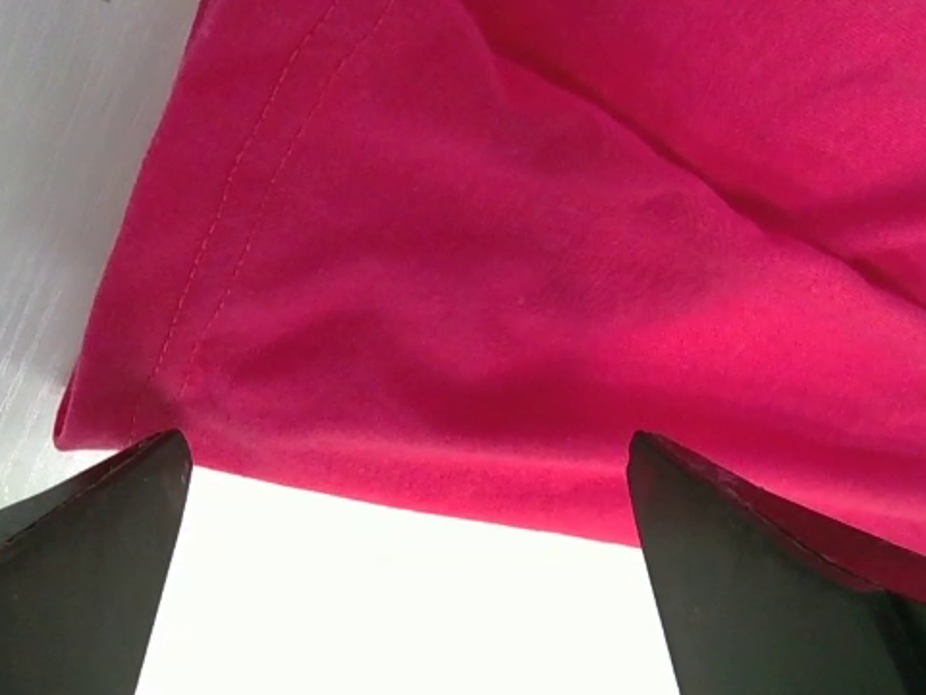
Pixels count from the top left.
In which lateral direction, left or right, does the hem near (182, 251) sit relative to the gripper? Left
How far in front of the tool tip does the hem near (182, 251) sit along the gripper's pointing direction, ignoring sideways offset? 1.2cm
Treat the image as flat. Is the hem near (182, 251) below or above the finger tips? Above
